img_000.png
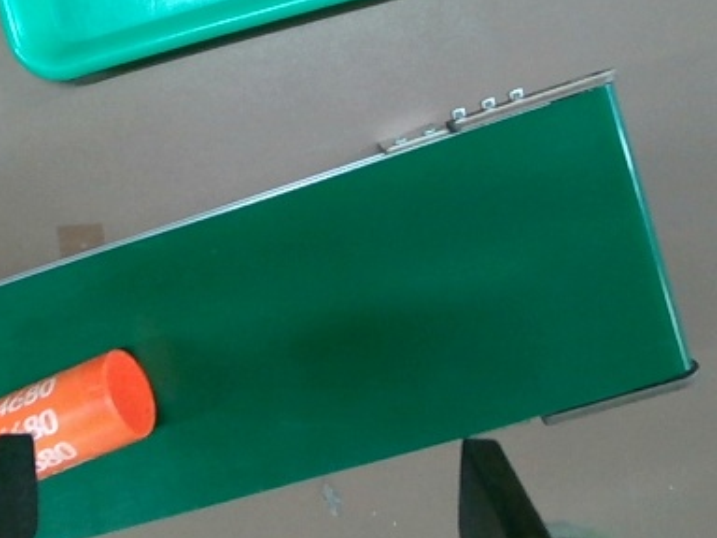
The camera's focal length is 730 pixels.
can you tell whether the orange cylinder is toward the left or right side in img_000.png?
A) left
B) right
A)
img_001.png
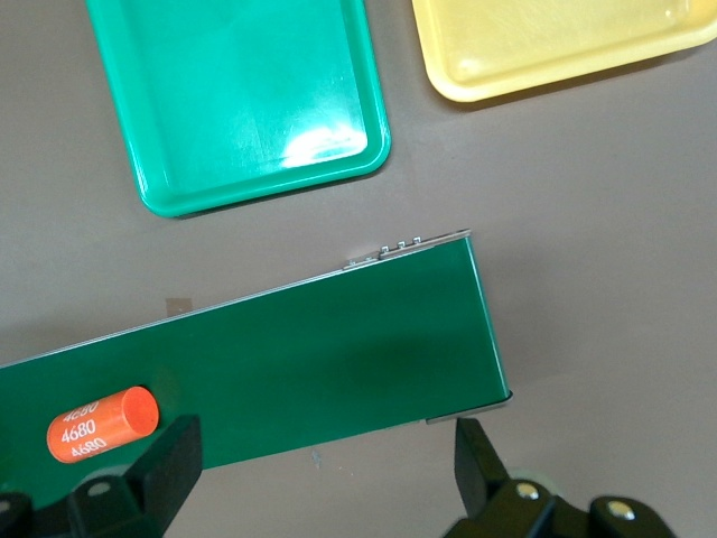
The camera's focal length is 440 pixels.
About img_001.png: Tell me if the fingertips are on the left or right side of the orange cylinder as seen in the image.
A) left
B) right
B)
